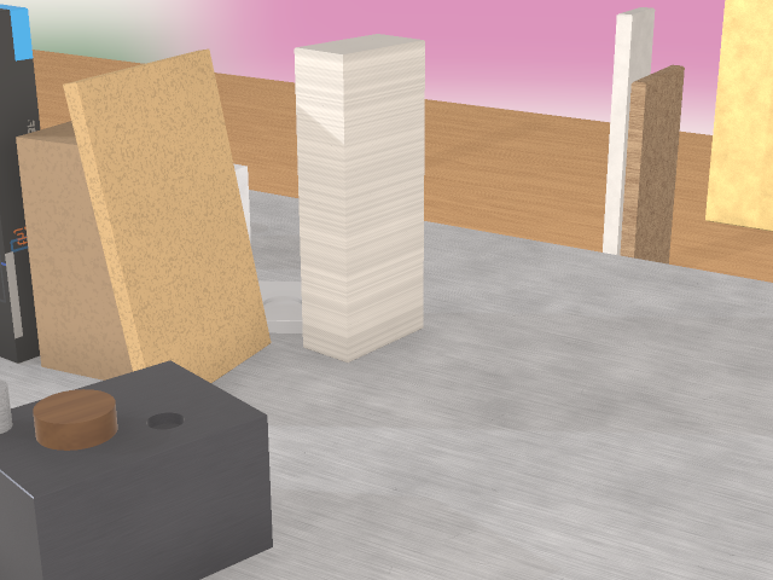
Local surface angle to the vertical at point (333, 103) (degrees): 0
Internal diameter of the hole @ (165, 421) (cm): 1.8
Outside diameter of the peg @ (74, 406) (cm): 3.8
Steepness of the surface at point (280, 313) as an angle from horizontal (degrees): 6
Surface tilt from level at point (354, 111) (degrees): 90
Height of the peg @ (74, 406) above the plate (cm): 1.4
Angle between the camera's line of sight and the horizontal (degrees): 20
